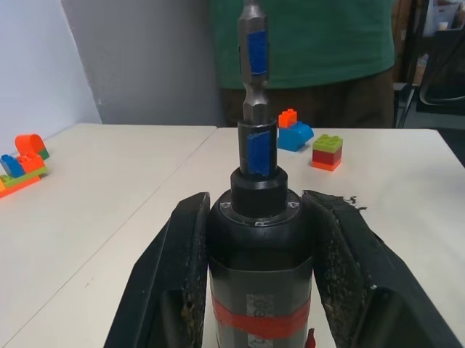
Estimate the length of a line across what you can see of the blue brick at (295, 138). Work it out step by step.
Actual span: about 3.8 cm
Opposite edges: (291, 127), (299, 149)
Span in pixels = sqrt((299 - 291)^2 + (149 - 127)^2) = 23 px
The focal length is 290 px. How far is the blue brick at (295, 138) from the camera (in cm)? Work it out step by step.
Depth = focal length * actual span / span in pixels = 290 * 3.8 / 23 = 47.9 cm
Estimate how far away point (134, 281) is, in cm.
6.2
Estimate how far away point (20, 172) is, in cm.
44.7
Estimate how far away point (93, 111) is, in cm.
80.0
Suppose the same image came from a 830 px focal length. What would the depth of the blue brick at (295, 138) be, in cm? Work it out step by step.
Depth = focal length * actual span / span in pixels = 830 * 3.8 / 23 = 137.1 cm
